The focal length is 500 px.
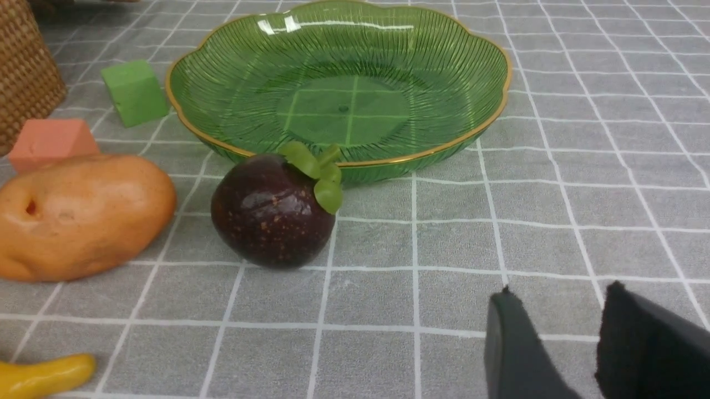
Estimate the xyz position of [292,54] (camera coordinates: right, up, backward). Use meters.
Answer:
(-0.067, 0.141, -0.458)

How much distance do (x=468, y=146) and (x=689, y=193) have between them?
144mm

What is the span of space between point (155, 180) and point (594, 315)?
24.3 cm

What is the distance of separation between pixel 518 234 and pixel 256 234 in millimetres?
155

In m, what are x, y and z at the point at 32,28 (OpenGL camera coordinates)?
(-0.252, 0.137, -0.381)

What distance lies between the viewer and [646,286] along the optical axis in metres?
0.274

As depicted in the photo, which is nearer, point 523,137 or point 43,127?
point 43,127

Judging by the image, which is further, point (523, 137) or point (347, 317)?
point (523, 137)

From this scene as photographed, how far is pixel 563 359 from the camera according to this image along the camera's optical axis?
24.3 centimetres

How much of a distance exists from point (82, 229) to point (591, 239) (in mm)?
277

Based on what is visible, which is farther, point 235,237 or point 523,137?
point 523,137

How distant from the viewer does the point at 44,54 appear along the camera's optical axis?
396mm

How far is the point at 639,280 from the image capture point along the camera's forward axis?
10.90 inches

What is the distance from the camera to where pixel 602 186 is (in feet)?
1.090

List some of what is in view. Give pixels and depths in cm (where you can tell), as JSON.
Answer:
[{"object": "mangosteen", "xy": [271, 214], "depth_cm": 24.7}, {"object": "plate", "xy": [388, 160]}]

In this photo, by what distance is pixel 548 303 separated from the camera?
0.266 metres

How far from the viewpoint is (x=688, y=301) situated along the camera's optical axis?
26.7 centimetres

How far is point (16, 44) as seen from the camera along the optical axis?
364mm
